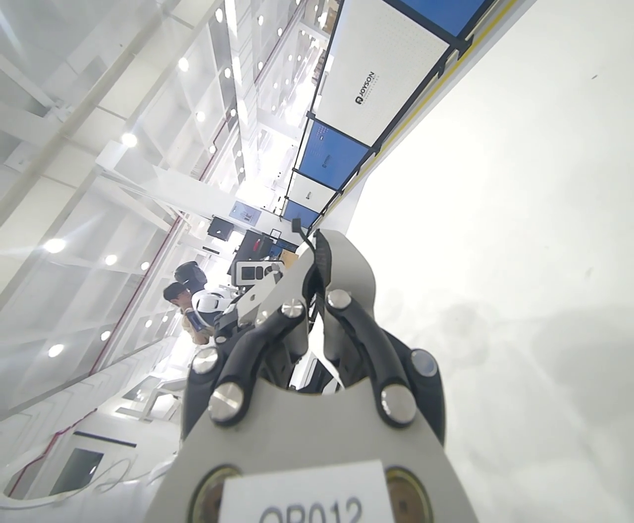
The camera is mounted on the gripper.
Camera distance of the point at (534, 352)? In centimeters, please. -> 15.3 centimeters
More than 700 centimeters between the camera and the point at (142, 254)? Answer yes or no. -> No
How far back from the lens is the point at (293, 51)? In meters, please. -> 5.151 meters
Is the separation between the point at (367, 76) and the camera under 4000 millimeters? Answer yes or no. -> Yes
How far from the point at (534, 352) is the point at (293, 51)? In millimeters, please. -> 6878 millimeters
